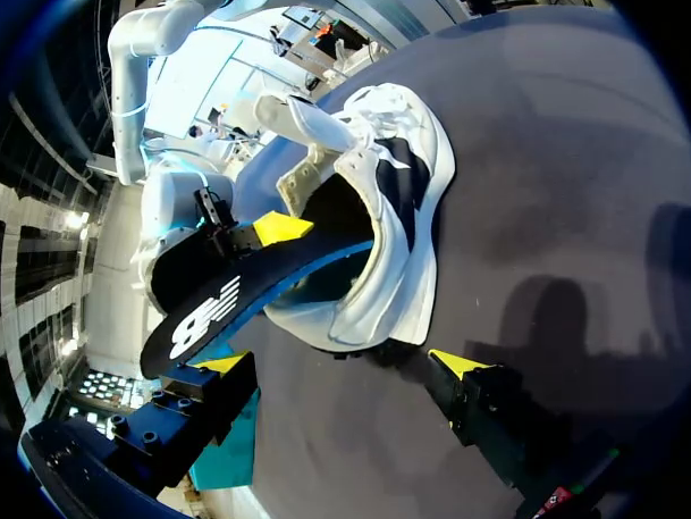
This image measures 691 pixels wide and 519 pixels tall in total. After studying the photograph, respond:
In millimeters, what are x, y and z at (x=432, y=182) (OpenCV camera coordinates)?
(74, -66, 188)

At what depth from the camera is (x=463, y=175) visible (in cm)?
19.2

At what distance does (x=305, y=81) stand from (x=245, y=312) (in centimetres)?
386.3

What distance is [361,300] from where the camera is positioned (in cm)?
14.6

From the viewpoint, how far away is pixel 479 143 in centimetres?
18.3

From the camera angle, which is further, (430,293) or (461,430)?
(430,293)

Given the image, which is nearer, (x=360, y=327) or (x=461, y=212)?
(x=360, y=327)

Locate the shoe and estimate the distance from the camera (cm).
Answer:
[395, 200], 16.0 cm

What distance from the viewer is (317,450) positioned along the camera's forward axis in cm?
23.6

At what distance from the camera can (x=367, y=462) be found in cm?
18.3

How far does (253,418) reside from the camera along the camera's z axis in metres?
0.359

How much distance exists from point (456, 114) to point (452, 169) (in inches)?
3.20

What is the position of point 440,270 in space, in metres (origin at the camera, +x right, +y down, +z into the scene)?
(0.080, 0.009, 0.191)

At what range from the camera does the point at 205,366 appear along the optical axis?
73 millimetres

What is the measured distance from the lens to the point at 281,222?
0.169m

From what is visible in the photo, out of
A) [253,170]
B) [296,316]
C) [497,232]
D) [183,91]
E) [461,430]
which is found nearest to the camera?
[461,430]

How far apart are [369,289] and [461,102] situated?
0.231 metres

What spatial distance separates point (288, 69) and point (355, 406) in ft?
12.599
